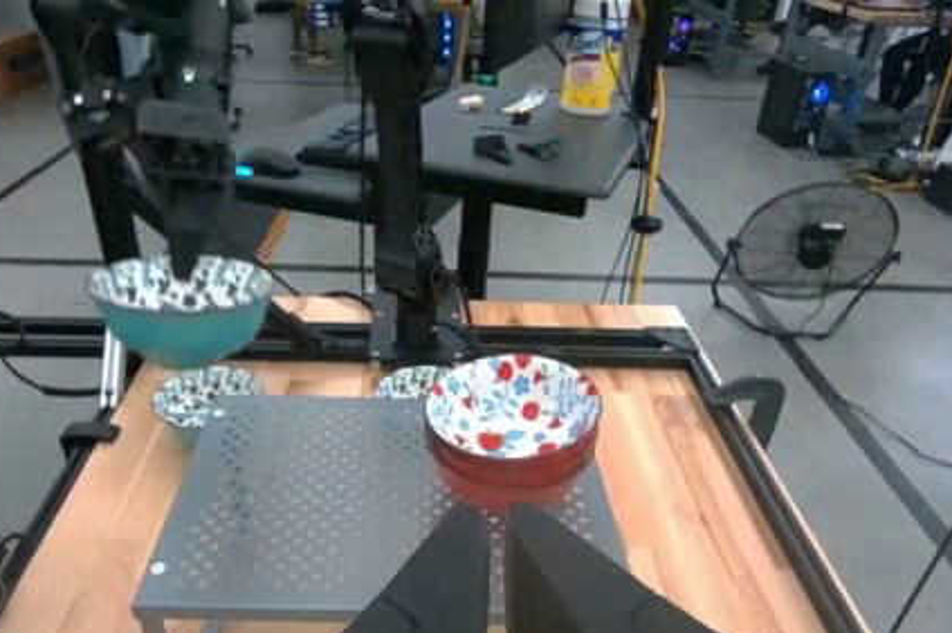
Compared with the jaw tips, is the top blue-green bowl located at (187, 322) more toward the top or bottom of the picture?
Top
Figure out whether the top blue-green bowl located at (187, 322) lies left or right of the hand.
Left
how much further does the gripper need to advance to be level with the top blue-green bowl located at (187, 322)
356 mm
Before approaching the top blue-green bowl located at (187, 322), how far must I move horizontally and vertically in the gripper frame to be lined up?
Left: 163 mm; down: 55 mm
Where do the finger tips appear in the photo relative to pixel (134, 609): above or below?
Above
